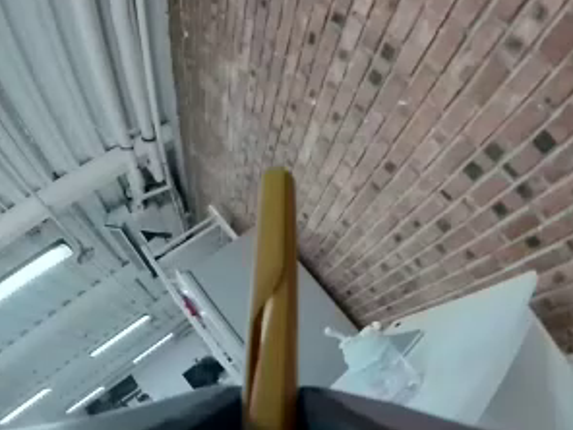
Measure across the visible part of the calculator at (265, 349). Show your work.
Physical size ≈ 1.8 cm
Edges: (248, 349), (296, 351)
Size in the image = √((296 − 248)² + (351 − 349)²) = 48 px
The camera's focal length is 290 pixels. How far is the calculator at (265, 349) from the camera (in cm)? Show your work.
Distance from the camera = focal length × physical size / size in the image = 290 × 1.8 / 48 = 10.9 cm
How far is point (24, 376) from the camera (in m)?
3.443
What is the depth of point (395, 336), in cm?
83.3
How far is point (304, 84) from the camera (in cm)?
93.7
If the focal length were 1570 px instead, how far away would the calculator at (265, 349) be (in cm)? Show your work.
Distance from the camera = focal length × physical size / size in the image = 1570 × 1.8 / 48 = 58.9 cm
